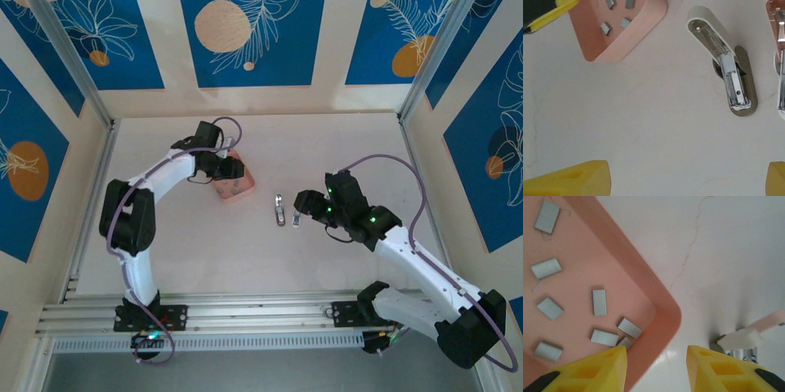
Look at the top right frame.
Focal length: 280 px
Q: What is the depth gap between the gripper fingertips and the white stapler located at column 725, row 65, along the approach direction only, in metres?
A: approx. 0.168 m
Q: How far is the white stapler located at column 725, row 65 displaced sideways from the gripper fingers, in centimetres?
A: right: 3.5 cm
